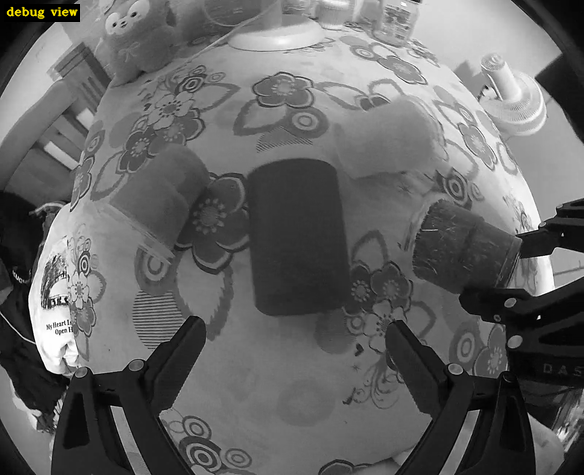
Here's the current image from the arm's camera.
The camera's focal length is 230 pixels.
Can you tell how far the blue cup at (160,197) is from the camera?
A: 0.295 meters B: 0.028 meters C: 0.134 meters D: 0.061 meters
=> C
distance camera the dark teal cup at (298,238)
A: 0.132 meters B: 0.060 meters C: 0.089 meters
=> A
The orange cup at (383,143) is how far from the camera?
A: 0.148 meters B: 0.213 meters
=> A
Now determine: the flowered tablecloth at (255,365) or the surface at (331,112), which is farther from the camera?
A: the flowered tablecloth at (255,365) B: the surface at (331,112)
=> B
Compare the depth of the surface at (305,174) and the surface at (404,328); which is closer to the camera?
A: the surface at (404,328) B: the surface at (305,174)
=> A
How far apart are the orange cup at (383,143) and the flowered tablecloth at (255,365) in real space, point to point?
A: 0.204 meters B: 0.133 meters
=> A
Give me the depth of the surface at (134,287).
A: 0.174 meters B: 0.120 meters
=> A
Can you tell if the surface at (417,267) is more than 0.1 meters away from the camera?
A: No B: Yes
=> B
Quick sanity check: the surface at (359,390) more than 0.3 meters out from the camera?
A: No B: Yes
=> A
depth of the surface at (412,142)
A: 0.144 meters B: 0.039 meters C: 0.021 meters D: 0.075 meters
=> A
